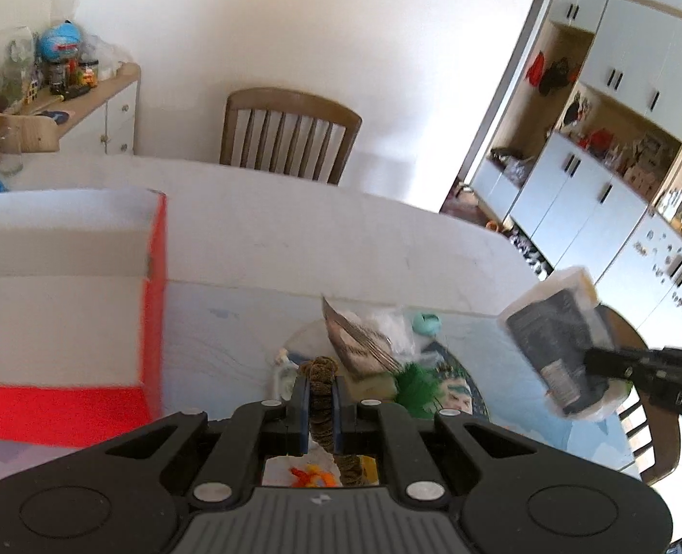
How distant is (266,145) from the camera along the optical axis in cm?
119.0

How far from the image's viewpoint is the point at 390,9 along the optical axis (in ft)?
3.214

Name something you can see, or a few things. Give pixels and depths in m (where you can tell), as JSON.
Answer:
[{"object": "blue mat", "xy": [227, 325], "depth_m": 0.360}, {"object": "red box", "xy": [154, 315]}, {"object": "brown bead bracelet", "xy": [322, 388]}, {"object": "table", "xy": [324, 233], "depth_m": 0.542}, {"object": "wooden chair", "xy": [290, 131], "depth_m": 1.182}]

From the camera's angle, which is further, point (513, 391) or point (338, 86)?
point (338, 86)

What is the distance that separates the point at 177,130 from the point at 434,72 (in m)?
0.956

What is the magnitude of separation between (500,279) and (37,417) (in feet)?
2.216

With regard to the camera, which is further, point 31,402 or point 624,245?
point 624,245

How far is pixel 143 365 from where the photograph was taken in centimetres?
18.2

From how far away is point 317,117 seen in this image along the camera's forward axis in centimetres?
113.2

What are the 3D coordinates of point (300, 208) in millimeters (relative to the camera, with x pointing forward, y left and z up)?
(574, 64, 110)

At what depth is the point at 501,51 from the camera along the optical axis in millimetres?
1117

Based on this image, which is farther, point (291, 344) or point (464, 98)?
point (464, 98)

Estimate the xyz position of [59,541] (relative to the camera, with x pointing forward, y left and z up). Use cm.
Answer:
(3.2, 4.4, -4.2)

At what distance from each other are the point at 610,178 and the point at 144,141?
2520mm

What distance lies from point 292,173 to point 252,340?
102.3cm

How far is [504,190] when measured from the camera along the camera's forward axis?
2.765 m

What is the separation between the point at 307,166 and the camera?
1.269 m

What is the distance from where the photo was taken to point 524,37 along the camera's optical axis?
2.350 meters
